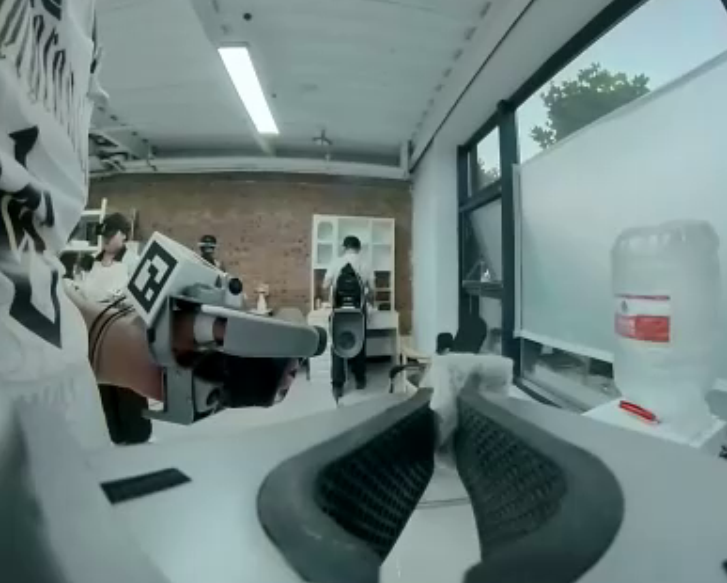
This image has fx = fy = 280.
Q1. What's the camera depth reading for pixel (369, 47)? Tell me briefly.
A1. In camera coordinates, pixel (369, 47) has a depth of 173.0 cm.

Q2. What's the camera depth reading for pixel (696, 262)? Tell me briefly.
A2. In camera coordinates, pixel (696, 262) has a depth of 31.4 cm.

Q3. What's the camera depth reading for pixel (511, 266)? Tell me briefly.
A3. In camera coordinates, pixel (511, 266) has a depth of 185.8 cm.

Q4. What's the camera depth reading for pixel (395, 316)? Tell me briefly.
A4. In camera coordinates, pixel (395, 316) has a depth of 348.5 cm.

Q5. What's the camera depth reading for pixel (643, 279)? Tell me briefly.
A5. In camera coordinates, pixel (643, 279) has a depth of 41.2 cm.

